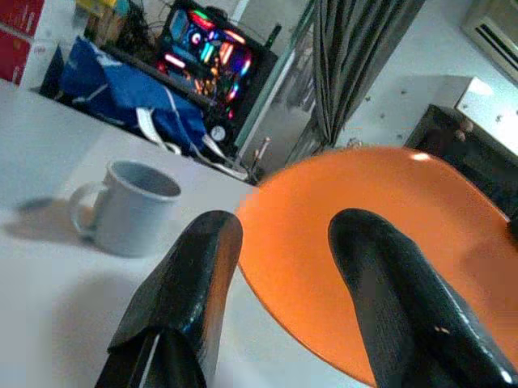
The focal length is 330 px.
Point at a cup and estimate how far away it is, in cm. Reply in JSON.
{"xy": [137, 196], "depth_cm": 33.1}
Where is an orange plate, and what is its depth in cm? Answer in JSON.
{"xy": [413, 189], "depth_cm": 30.5}
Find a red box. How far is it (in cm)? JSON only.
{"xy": [14, 48], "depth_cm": 66.7}
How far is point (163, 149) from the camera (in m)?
0.810
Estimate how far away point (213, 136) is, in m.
1.115
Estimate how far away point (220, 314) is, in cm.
7.7
